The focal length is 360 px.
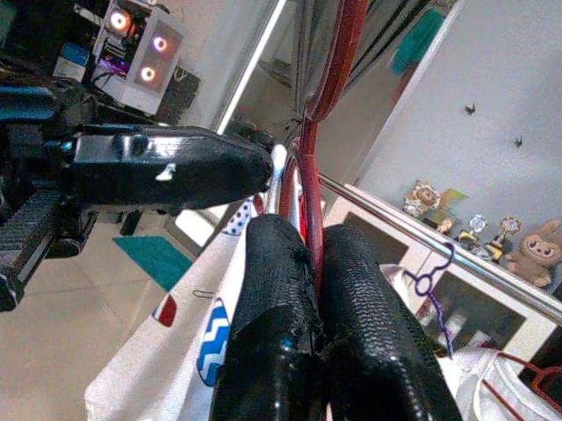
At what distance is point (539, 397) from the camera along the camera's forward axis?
569 millimetres

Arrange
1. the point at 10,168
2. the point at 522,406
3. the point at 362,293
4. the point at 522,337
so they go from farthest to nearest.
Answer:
the point at 522,337, the point at 522,406, the point at 10,168, the point at 362,293

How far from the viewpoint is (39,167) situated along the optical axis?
123 mm

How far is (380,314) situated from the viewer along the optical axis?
60 mm

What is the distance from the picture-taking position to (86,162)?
0.12 m

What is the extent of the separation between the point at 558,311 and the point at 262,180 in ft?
2.07

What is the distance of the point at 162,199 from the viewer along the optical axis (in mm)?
133

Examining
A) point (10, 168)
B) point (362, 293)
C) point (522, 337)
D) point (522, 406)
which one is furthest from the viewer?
point (522, 337)

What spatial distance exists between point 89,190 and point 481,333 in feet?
3.73

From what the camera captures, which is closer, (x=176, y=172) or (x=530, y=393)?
(x=176, y=172)

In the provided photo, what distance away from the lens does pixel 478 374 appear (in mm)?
637

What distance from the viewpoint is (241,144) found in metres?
0.14

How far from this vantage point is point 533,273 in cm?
114.5

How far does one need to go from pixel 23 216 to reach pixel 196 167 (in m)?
0.06

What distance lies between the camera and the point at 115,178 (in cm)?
12.5

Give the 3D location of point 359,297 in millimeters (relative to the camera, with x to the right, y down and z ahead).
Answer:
(14, 16, 63)

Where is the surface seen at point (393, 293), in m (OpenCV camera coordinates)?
(0.021, 0.017, 0.067)

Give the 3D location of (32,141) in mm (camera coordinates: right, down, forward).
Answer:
(-85, -22, 120)

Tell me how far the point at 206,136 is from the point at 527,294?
640 millimetres

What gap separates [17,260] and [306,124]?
0.09m

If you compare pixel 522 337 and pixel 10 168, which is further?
pixel 522 337

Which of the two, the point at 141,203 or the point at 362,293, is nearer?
the point at 362,293

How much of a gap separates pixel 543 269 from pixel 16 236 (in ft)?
4.60
